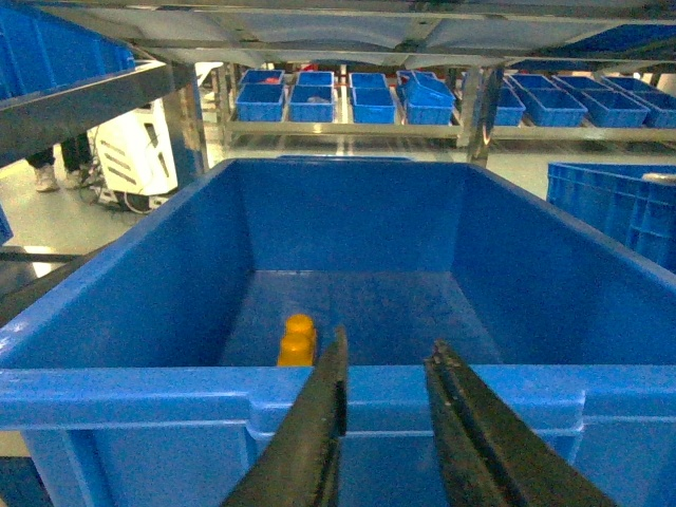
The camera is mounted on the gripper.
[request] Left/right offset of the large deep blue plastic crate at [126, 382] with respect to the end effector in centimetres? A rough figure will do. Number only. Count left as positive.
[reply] 9
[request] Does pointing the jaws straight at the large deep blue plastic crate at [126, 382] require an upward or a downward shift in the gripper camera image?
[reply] down
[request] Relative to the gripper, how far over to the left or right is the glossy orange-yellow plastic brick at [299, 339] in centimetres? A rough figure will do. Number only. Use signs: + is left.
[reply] 5
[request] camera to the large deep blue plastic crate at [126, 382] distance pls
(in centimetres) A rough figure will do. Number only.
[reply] 15
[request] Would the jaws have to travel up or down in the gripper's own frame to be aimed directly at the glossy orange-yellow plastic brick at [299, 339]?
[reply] down
